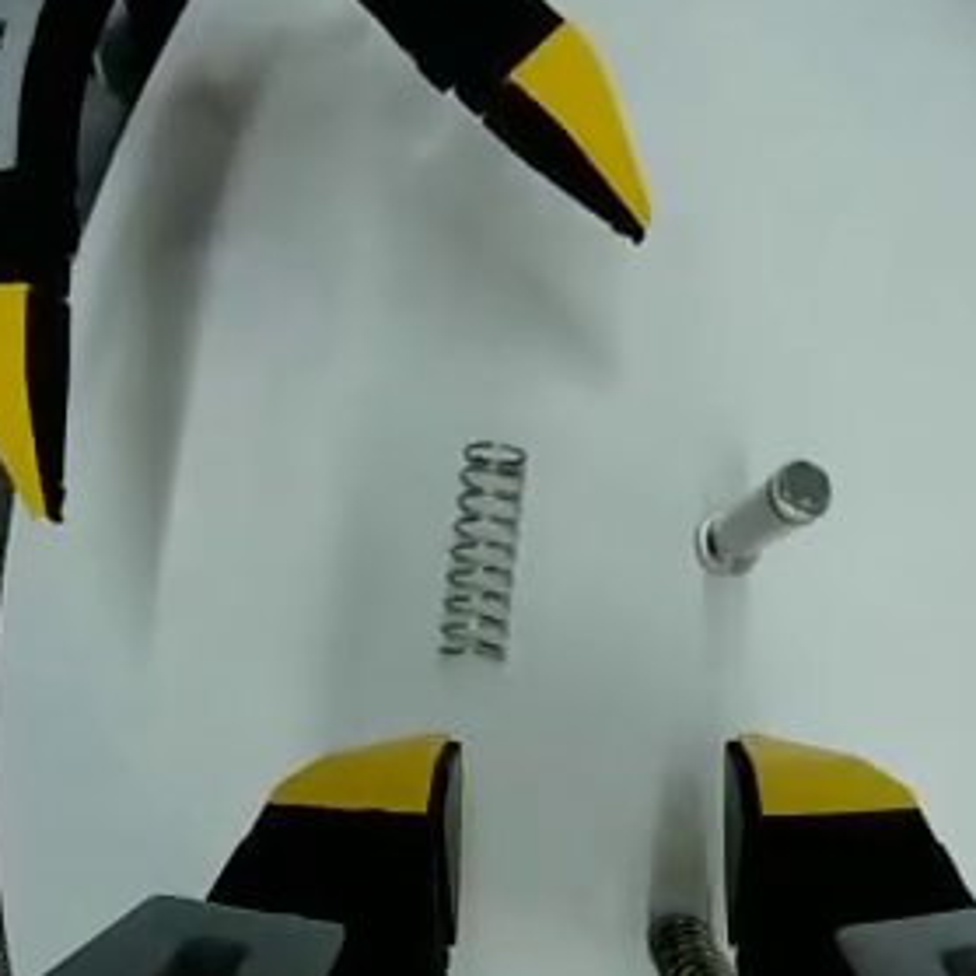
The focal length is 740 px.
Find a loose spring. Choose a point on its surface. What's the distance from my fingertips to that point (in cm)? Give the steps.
Where the fingertips would meet: at (589, 759), depth ≈ 12.5 cm
Loose spring: at (481, 547), depth ≈ 17.8 cm
Ahead = object depth - fingertip depth = 17.8 - 12.5 = 5.3 cm
Right of the fingertips ≈ -2.5 cm
Down from the fingertips ≈ -3.1 cm
Total distance = sqrt(ahead^2 + right^2 + down^2) = sqrt(5.3^2 + (-2.5)^2 + (-3.1)^2) = 6.6 cm
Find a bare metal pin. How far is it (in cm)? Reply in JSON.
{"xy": [767, 519], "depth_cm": 13.2}
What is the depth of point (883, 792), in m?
0.08
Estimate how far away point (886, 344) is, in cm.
20.1
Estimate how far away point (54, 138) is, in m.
0.11
